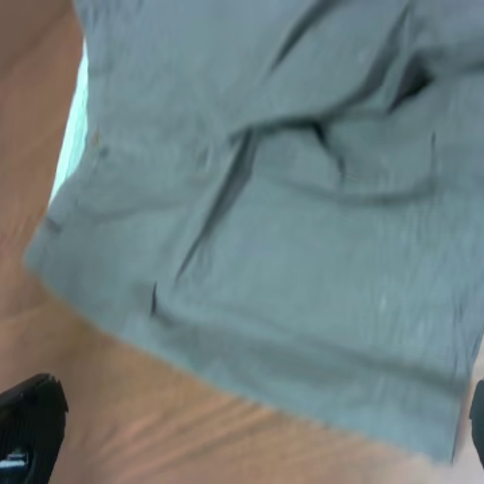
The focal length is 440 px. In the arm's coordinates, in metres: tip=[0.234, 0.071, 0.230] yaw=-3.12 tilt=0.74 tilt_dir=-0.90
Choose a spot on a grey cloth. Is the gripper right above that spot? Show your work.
Grey cloth: at (278, 233)
Where the gripper would land: (435, 333)
Error right in the image ≈ -0.125 m
Error up in the image ≈ 0.080 m
Image right, in the arm's axes = (cos(yaw), sin(yaw)) = (cos(-3.12), sin(-3.12)) = (-1.000, -0.022)
Image up, in the arm's axes = (-sin(yaw), cos(yaw)) = (0.022, -1.000)
Move = error right * image right + error up * image up = -0.125 * (-1.000, -0.022) + 0.080 * (0.022, -1.000) = (0.127, -0.077) m
Goal = tip + move = (0.234, 0.071) + (0.127, -0.077) = (0.361, -0.006) m
Length of the move = sqrt(0.127^2 + (-0.077)^2) = 0.149 m
Lined up (within 0.02 m)? 0.149 >= 0.02, so no
